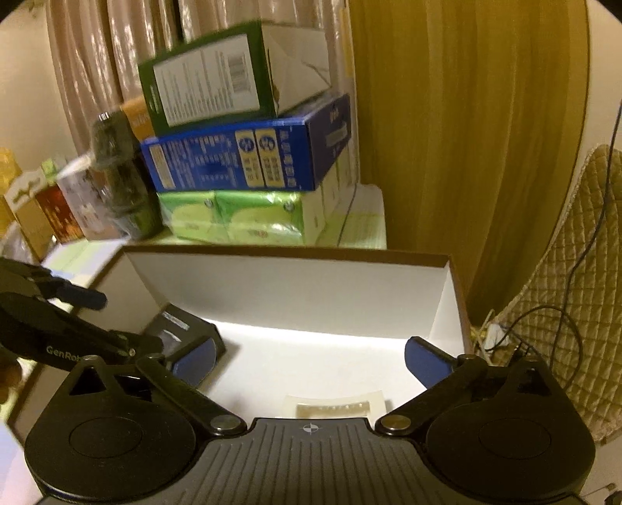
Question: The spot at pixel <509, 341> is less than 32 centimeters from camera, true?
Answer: no

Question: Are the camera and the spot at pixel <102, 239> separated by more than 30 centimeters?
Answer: yes

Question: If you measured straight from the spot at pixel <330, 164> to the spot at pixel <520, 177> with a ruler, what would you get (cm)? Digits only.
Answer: 43

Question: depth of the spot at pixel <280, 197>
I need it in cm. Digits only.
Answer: 36

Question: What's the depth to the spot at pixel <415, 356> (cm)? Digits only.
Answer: 12

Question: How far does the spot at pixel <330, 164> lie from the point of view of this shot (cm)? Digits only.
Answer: 38

